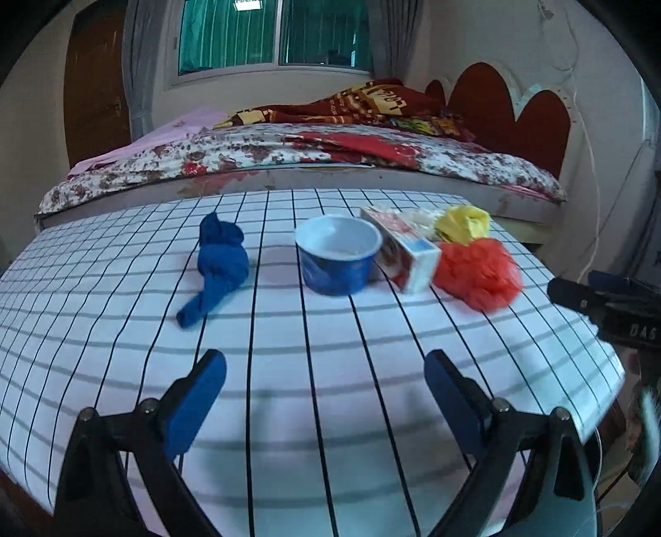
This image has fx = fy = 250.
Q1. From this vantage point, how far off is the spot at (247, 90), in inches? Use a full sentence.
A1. Judging by eye, the spot at (247, 90) is 55.1 inches from the camera.

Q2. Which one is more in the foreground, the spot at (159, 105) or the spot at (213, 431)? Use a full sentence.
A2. Looking at the spot at (159, 105) and the spot at (213, 431), what sits nearer the lens is the spot at (213, 431).

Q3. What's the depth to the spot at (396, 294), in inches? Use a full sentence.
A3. The distance from the camera to the spot at (396, 294) is 9.7 inches.

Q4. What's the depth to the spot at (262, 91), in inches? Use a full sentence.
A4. The distance from the camera to the spot at (262, 91) comes out to 56.2 inches.

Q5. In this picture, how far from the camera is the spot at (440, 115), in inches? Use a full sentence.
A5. Seen from the camera, the spot at (440, 115) lies at a depth of 43.4 inches.

